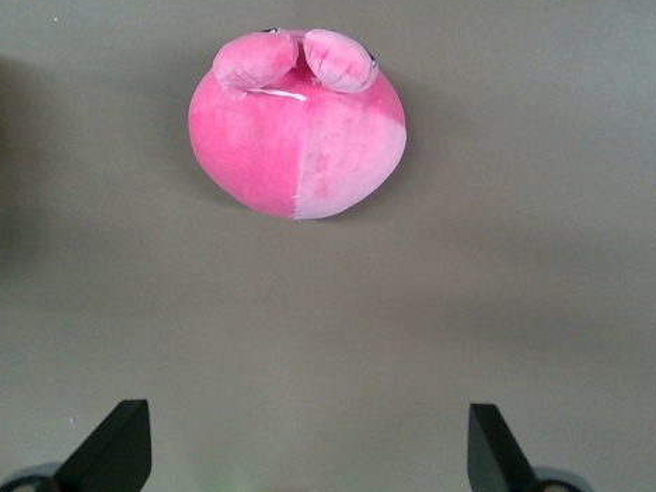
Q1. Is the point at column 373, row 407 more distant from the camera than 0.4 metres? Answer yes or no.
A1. Yes.

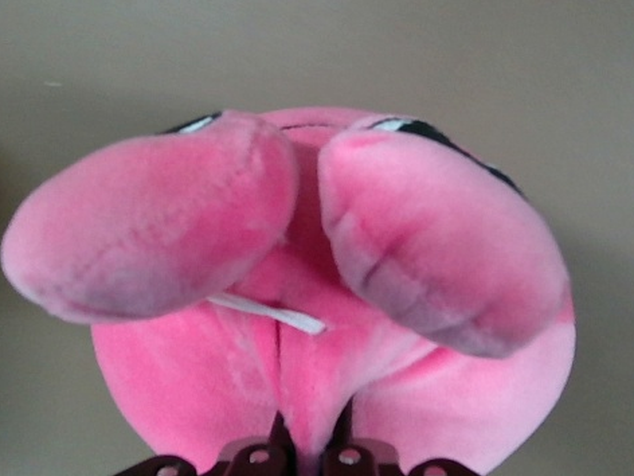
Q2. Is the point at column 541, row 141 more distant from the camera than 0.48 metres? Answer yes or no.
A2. No.

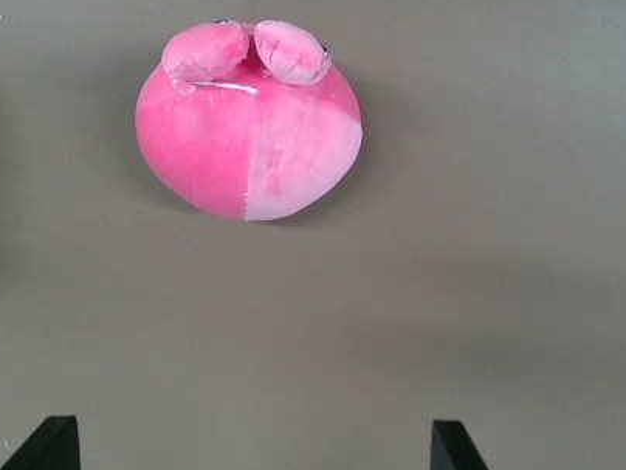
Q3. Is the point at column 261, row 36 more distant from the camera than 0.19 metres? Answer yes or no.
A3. Yes.

